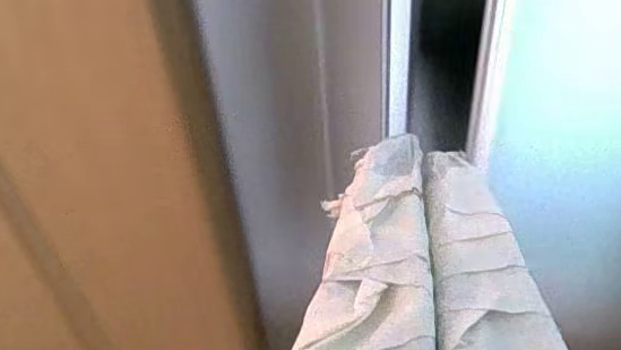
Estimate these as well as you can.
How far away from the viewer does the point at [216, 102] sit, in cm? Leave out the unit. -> 47.4
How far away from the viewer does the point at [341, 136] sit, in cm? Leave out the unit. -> 58.4
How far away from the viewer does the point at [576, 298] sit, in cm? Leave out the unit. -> 73.3
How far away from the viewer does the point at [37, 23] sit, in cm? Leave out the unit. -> 40.9
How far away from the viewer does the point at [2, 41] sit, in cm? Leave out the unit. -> 42.0
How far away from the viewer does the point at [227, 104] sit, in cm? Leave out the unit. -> 56.8
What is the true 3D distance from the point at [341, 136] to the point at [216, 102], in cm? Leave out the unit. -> 13.9
